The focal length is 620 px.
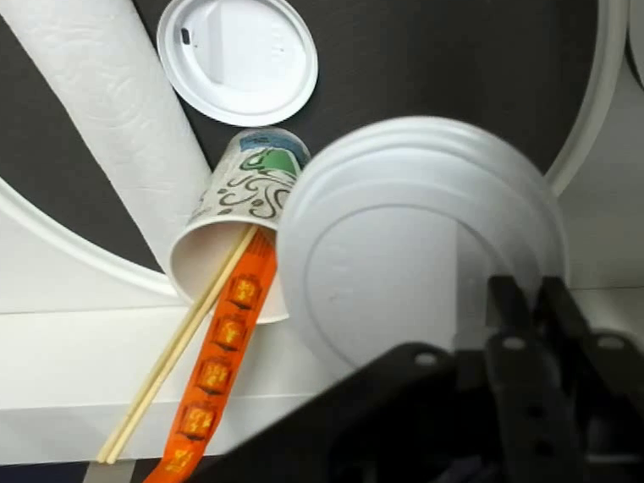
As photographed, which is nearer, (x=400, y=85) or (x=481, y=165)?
(x=481, y=165)

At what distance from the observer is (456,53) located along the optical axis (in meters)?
0.385

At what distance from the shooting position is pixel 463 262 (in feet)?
0.556

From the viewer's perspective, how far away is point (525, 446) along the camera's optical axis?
0.086 metres

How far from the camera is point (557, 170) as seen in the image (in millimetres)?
430

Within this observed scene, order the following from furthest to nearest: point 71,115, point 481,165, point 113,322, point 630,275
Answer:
point 113,322 > point 630,275 > point 71,115 > point 481,165

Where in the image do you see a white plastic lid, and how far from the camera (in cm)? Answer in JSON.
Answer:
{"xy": [382, 260], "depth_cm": 17.6}

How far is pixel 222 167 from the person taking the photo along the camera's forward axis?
402 millimetres

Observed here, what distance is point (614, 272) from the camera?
52.8 cm

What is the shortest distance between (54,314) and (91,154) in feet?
0.733

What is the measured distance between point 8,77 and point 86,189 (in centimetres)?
9.0

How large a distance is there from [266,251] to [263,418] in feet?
0.643

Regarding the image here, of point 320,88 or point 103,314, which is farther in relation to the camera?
point 103,314

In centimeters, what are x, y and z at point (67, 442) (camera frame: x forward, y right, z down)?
(60.1, -22.8, 18.4)

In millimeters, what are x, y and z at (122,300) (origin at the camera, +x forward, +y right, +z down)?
(593, -177, 54)

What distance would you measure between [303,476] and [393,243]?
0.302 ft

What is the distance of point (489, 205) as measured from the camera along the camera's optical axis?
16.1 centimetres

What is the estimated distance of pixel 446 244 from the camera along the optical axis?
0.168 m
